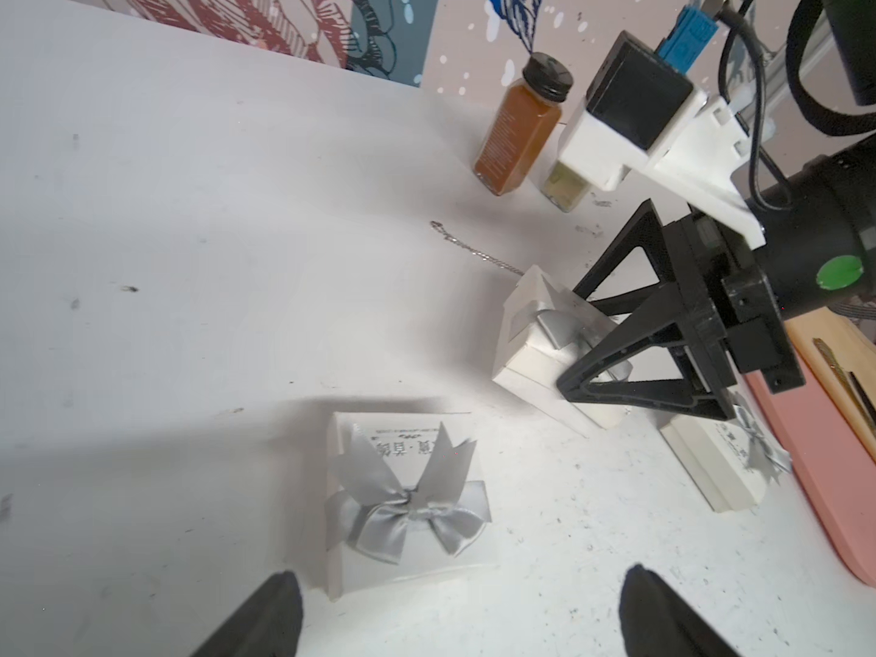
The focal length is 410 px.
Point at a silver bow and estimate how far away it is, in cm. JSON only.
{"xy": [371, 511], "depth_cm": 17.7}
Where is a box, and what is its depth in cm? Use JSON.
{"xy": [403, 435], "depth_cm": 20.5}
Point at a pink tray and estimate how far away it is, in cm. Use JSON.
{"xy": [866, 519], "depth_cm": 38.4}
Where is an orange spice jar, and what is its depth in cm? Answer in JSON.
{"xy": [529, 110], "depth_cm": 34.6}
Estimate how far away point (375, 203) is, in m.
0.334
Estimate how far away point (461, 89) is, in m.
0.507
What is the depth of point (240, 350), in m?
0.231
